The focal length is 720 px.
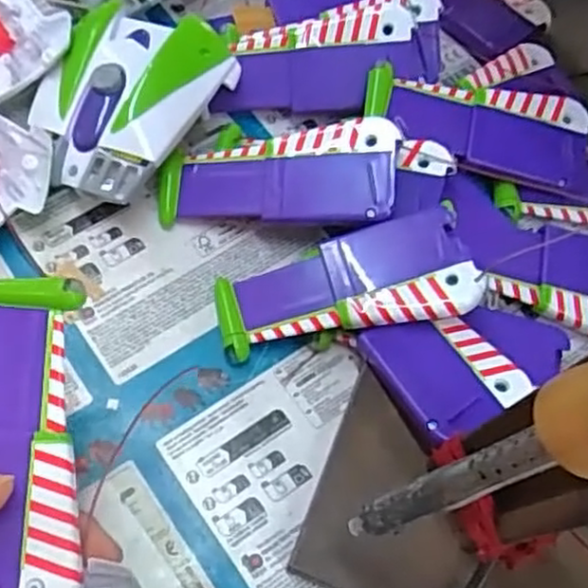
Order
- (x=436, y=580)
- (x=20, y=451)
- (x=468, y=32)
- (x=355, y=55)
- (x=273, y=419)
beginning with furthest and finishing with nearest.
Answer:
(x=468, y=32) > (x=355, y=55) > (x=273, y=419) > (x=436, y=580) > (x=20, y=451)

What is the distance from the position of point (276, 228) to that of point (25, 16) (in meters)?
0.183

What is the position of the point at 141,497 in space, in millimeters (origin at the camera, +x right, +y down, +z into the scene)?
(-68, 91, 316)

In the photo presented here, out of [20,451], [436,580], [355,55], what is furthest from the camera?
[355,55]

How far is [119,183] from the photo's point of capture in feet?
1.173

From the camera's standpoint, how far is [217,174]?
1.219 feet

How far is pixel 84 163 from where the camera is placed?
0.357 m

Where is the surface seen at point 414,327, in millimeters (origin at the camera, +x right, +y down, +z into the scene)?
(56, 16, 342)

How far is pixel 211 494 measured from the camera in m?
0.320

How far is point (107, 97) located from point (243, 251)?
0.103 meters

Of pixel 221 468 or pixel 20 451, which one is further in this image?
pixel 221 468

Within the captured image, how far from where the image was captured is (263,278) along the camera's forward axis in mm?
359

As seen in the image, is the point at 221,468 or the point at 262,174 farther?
the point at 262,174

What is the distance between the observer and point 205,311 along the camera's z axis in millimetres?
358

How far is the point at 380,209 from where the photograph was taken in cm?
35.3

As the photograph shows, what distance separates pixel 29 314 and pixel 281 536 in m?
0.146

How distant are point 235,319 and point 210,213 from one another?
2.37 inches

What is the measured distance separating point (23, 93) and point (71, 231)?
90 millimetres

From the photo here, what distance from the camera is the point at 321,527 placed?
0.306 metres

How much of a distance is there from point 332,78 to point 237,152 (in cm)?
6.8

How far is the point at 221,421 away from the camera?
0.335m

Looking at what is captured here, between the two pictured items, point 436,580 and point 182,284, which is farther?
point 182,284

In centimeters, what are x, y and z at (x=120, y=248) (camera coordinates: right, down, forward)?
(-8.9, -2.3, 36.6)
